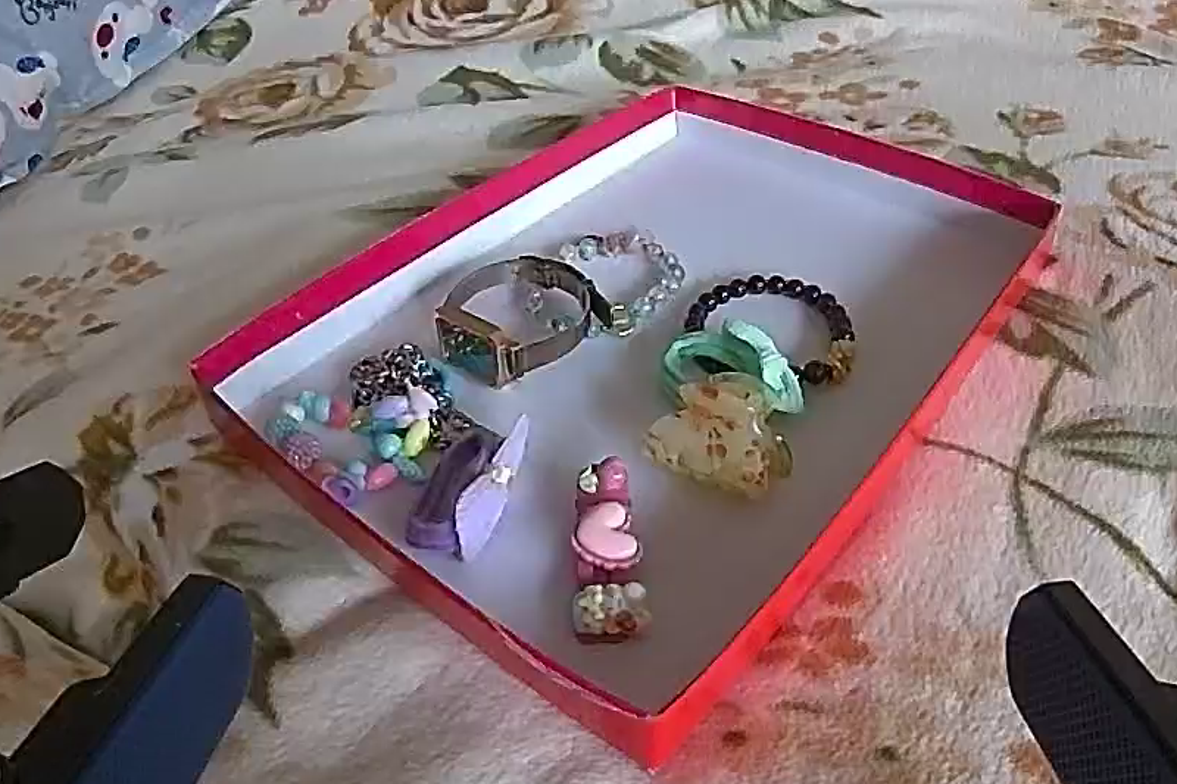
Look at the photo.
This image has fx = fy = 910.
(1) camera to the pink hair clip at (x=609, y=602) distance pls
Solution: The distance from the camera to the pink hair clip at (x=609, y=602) is 23.4 cm.
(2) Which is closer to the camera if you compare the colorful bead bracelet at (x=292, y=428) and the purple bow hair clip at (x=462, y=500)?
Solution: Between the colorful bead bracelet at (x=292, y=428) and the purple bow hair clip at (x=462, y=500), the lens is nearest to the purple bow hair clip.
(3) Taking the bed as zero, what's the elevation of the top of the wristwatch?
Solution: The top of the wristwatch is 2.4 cm above the bed.
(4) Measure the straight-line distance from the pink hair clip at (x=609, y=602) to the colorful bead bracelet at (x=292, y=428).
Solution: The real-world distance between the pink hair clip at (x=609, y=602) and the colorful bead bracelet at (x=292, y=428) is approximately 13.5 cm.
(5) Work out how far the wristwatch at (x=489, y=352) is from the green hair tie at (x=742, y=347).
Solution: The straight-line distance between the wristwatch at (x=489, y=352) and the green hair tie at (x=742, y=347) is 8.7 cm.
